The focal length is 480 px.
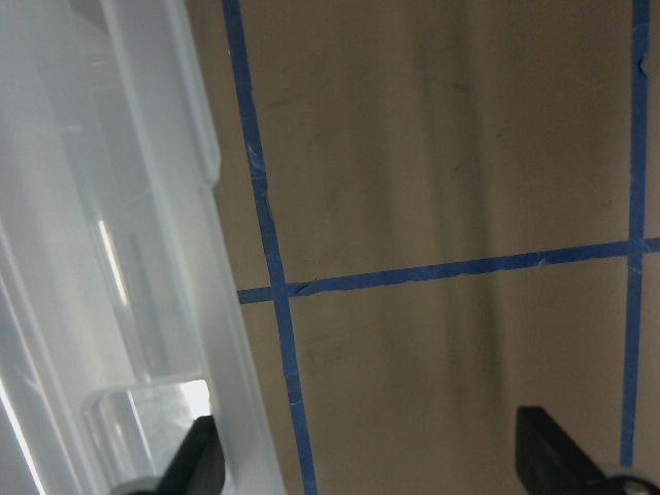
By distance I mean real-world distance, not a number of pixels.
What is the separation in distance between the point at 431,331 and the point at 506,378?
6.6cm

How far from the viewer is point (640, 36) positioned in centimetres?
27.9

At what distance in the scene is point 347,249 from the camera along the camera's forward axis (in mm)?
311

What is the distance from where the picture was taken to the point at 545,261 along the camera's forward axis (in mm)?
315

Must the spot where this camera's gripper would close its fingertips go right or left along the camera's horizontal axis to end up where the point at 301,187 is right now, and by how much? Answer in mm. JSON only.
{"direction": "left", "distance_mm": 31}

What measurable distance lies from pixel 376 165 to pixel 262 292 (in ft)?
0.36

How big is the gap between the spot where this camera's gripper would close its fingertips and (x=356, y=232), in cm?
16.3

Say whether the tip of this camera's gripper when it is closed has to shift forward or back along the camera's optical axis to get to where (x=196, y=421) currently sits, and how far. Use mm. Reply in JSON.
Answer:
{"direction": "back", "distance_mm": 22}

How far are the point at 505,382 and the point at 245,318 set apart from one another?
187mm

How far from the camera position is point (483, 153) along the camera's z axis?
0.30 m

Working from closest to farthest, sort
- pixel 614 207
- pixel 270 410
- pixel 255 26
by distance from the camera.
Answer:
pixel 255 26, pixel 614 207, pixel 270 410

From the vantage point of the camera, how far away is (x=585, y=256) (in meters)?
0.31

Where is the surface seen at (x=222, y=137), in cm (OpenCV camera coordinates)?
(-6.7, -6.7, 29.2)

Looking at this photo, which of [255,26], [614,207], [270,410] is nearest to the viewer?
[255,26]

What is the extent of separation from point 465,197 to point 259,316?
0.510ft

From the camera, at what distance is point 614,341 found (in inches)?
12.99

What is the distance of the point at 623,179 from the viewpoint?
0.30 m

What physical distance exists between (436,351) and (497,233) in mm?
90

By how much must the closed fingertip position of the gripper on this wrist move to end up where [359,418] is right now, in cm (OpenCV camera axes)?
(0.8, 6.5, 18.4)

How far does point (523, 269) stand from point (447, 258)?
5.1 cm

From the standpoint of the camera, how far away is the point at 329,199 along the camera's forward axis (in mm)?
303

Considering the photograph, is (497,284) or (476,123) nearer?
(476,123)

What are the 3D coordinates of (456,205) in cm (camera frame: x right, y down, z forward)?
(7.9, -2.7, 30.5)

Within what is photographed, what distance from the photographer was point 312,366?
33.3 cm

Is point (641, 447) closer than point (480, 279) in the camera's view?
No

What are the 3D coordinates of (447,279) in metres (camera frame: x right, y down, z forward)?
(0.076, 0.021, 0.318)

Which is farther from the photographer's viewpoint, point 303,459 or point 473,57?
point 303,459
